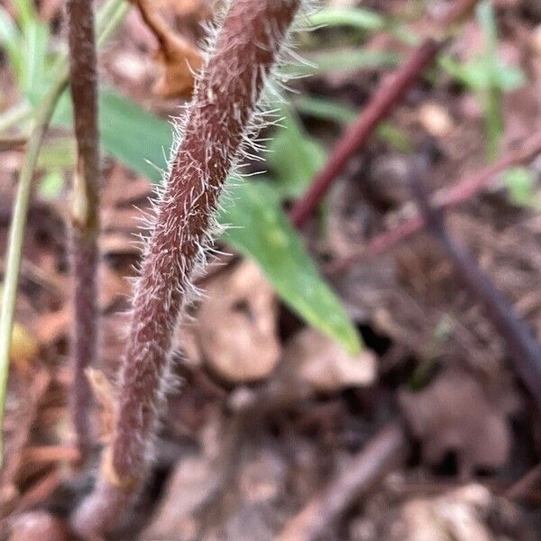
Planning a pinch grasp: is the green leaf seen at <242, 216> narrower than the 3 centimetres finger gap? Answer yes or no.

yes

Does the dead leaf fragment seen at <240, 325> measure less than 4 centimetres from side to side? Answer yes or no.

yes

